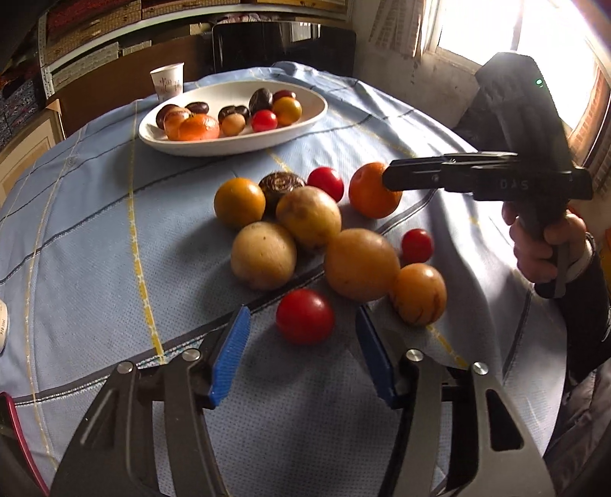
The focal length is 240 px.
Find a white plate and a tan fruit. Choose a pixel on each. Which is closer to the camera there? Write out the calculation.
White plate: at (219, 95), depth ≈ 32.4 cm
Tan fruit: at (361, 263), depth ≈ 12.6 cm
Compare the depths: 12.6 < 32.4
Closer: tan fruit
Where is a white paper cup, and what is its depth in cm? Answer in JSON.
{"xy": [166, 78], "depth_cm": 30.3}
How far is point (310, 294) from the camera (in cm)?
12.4
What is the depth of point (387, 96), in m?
0.398
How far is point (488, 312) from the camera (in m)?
0.137
